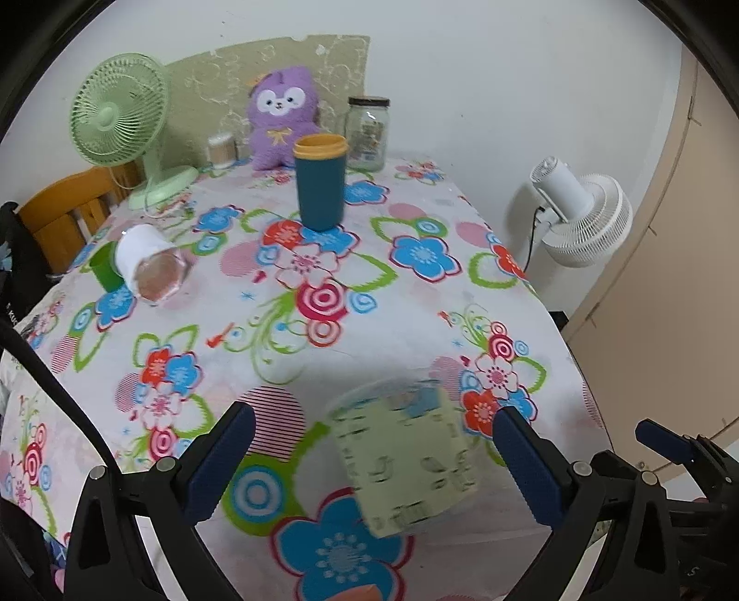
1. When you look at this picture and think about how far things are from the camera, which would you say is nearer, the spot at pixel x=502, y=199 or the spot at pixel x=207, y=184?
When the spot at pixel x=502, y=199 and the spot at pixel x=207, y=184 are compared by distance to the camera, the closer is the spot at pixel x=207, y=184.
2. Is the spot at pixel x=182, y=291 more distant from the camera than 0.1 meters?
Yes.
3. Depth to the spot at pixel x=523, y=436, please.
The range from the camera to the spot at pixel x=523, y=436 is 0.083 meters.
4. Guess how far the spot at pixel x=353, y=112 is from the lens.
The spot at pixel x=353, y=112 lies at roughly 0.385 meters from the camera.
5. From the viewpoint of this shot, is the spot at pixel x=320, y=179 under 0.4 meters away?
Yes.
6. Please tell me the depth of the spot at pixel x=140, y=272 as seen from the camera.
The scene depth at the spot at pixel x=140, y=272 is 0.198 meters.
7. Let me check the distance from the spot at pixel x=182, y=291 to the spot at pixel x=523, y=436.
The actual distance between the spot at pixel x=182, y=291 and the spot at pixel x=523, y=436 is close to 0.308 meters.
